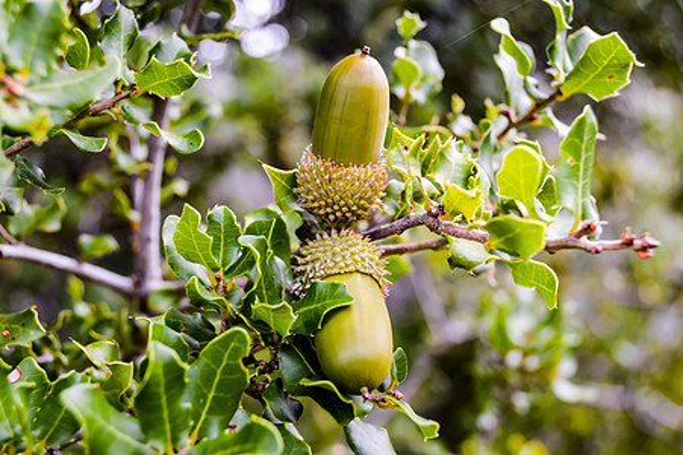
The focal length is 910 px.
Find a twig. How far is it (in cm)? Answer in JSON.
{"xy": [529, 112], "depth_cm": 23.4}
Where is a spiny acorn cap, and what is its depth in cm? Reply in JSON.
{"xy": [338, 258], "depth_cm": 18.9}
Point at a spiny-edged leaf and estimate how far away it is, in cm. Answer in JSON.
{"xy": [577, 164], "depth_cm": 18.6}
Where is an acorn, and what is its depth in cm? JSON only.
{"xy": [347, 144], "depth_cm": 19.5}
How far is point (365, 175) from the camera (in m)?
0.197
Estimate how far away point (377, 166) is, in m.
0.199
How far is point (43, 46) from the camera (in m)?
0.146
